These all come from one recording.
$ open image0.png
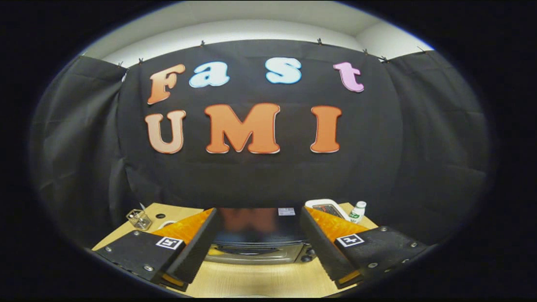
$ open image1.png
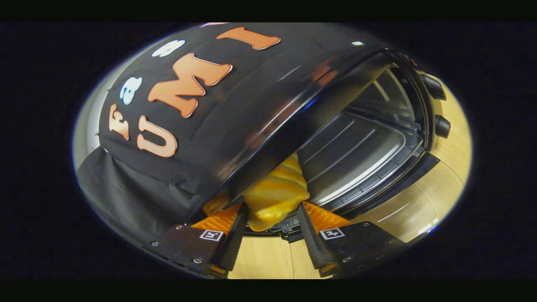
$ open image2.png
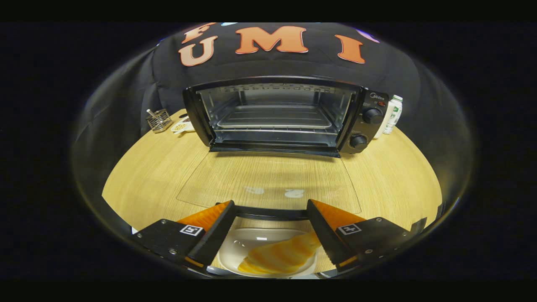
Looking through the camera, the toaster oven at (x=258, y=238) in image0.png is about 15.5 inches away.
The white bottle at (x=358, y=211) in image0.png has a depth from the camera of 22.6 inches.
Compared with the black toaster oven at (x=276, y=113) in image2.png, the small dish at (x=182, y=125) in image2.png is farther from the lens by 4.9 inches.
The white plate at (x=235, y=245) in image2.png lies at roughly 5.5 inches from the camera.
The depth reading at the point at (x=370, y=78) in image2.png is 22.4 inches.
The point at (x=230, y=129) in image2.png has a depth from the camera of 10.7 inches.
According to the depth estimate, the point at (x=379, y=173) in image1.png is 4.5 inches from the camera.
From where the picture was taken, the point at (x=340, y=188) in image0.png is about 37.5 inches away.
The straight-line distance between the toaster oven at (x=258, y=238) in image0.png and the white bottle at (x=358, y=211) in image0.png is 18.4 inches.
